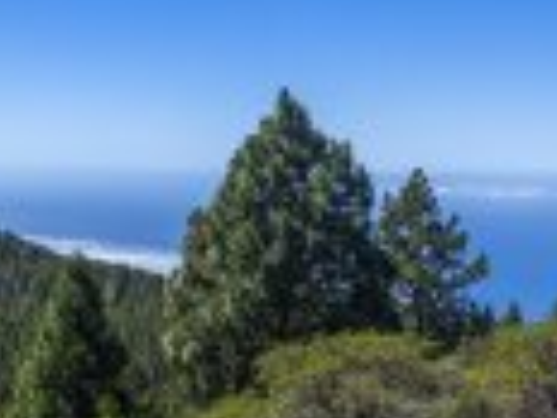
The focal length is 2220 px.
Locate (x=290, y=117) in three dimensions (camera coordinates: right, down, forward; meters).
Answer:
(0.28, -2.23, 54.91)

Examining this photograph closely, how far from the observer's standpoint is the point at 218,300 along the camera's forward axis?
5613 cm

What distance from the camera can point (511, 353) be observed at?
35501 millimetres

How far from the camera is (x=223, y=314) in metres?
55.8

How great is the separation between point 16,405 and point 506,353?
2974cm

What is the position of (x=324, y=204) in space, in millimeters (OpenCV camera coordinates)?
(1131, -96, 55772)

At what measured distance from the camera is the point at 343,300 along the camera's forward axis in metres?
56.1

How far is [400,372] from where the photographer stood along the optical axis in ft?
110

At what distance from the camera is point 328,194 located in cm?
5578

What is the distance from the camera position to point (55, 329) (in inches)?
2430

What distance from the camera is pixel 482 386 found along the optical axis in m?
35.4

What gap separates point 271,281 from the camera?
181 feet

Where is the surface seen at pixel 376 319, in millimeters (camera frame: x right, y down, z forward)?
(2529, 2877, 57379)
